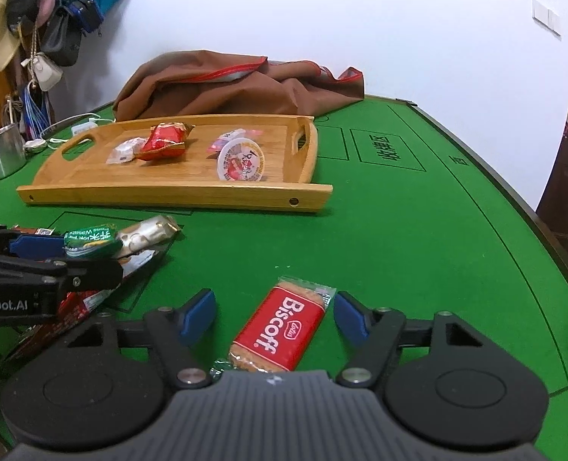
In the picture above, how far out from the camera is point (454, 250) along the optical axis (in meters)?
0.221

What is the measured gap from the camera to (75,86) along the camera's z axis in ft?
2.805

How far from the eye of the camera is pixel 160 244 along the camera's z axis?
0.210 metres

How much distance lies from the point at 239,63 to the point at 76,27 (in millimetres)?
658

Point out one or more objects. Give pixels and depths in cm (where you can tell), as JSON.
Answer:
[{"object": "red Biscoff biscuit packet", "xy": [279, 330], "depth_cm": 14.8}, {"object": "metal cup", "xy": [5, 152]}]

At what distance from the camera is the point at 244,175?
258mm

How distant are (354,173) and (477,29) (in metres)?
0.866

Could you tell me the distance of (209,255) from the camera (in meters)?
0.206

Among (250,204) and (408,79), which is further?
(408,79)

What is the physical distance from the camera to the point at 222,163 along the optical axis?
24.1 centimetres

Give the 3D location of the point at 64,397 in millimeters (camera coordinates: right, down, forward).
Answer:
(-46, 36, 38)

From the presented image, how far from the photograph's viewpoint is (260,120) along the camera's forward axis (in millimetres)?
435

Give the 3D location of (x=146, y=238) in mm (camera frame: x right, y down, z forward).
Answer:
(-105, 6, 198)

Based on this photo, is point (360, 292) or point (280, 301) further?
point (360, 292)

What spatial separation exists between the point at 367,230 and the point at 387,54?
30.59 inches

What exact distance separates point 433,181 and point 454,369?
0.331m

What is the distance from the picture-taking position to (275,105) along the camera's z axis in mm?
431

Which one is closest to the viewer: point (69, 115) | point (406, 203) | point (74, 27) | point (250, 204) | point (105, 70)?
point (250, 204)
